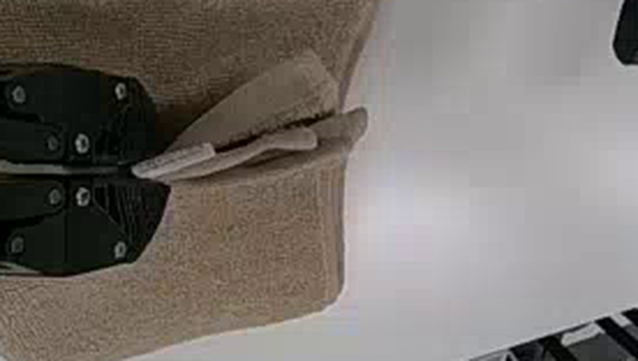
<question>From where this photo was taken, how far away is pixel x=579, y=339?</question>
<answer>The camera is 232.4 cm from pixel x=579, y=339.</answer>
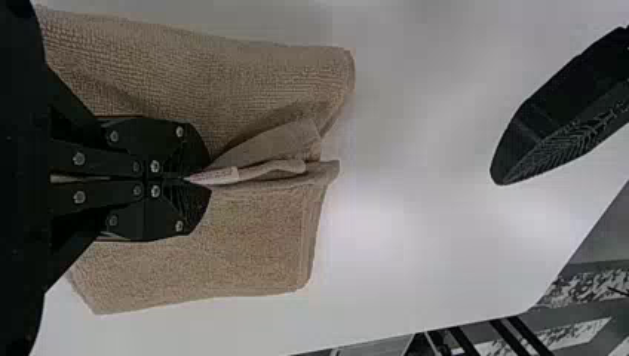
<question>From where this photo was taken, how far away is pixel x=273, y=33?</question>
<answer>The camera is 22.7 cm from pixel x=273, y=33.</answer>
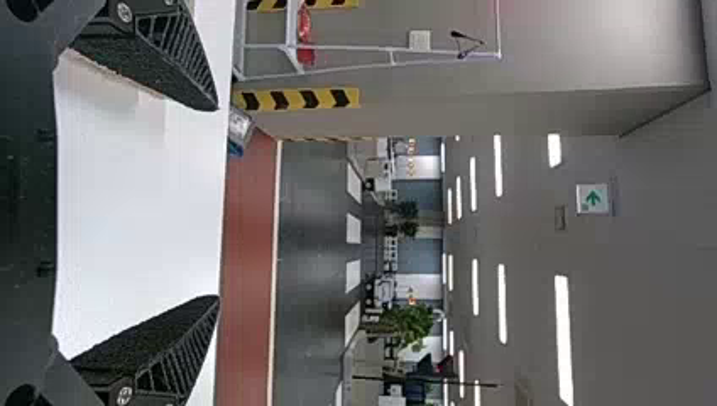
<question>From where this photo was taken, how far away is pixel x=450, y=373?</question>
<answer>The camera is 629.9 cm from pixel x=450, y=373.</answer>
